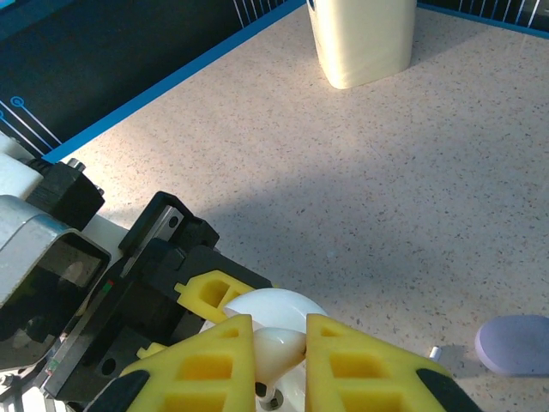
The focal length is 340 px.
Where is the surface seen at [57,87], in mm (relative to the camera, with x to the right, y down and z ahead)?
(-375, -209, 572)

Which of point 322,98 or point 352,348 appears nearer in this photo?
point 352,348

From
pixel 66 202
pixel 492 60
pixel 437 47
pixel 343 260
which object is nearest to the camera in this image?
pixel 66 202

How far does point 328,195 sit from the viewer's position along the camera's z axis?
0.386m

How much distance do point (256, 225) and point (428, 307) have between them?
19.5 cm

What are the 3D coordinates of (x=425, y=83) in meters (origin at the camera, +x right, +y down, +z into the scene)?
(0.204, -0.171, 0.452)

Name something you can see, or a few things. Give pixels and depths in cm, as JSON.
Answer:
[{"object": "white earbud", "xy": [280, 350], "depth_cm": 9.6}]

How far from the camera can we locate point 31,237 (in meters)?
0.087

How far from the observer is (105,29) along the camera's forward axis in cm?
56.5

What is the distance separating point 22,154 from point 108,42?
1.915ft

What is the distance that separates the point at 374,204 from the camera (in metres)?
0.363

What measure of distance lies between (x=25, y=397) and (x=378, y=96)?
53.9 cm

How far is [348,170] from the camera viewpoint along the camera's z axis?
40.0 centimetres

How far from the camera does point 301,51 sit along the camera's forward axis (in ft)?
1.892

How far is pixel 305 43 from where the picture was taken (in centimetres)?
58.8

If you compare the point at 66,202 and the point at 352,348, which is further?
the point at 66,202

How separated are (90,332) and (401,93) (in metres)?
0.452

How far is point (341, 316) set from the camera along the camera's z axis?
0.304m
